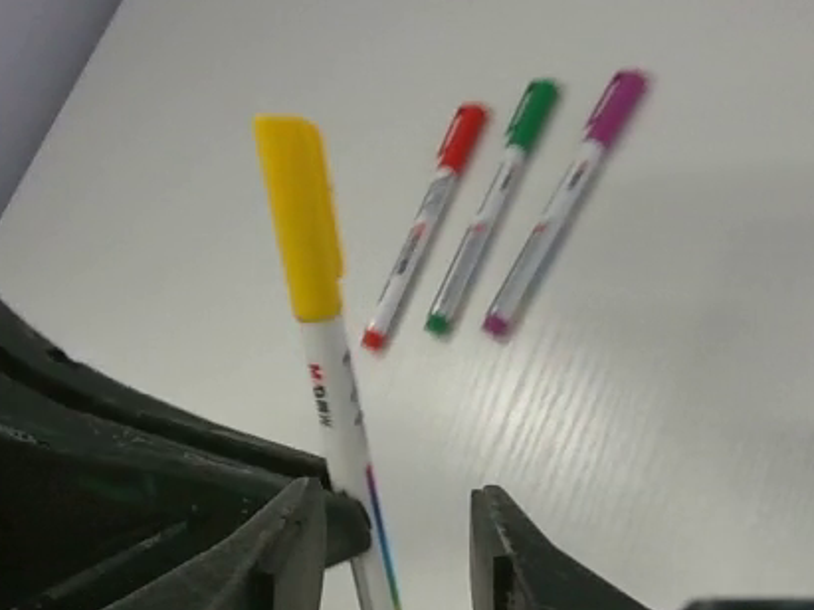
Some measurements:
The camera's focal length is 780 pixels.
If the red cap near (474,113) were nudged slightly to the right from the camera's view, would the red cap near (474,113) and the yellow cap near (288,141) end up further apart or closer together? Further apart
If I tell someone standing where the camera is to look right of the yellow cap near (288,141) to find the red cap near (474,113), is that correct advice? Yes
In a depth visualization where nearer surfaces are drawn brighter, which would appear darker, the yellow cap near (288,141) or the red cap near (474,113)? The red cap
